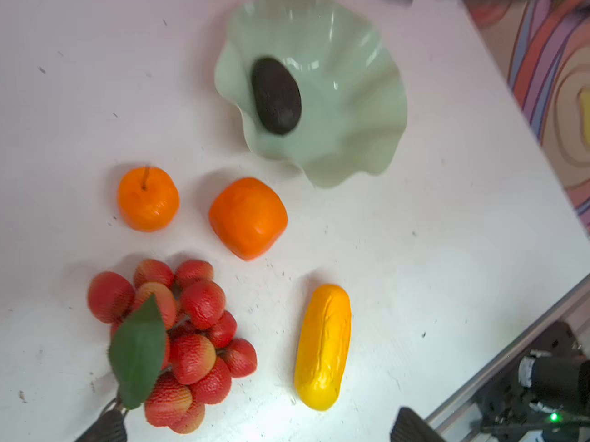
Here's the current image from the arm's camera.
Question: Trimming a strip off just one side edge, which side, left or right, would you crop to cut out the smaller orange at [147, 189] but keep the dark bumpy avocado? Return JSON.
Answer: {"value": "left"}

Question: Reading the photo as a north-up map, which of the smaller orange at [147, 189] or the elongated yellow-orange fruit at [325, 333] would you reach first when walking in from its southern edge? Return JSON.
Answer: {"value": "the elongated yellow-orange fruit"}

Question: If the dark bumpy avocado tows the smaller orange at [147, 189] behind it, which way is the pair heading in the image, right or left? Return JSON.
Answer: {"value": "right"}

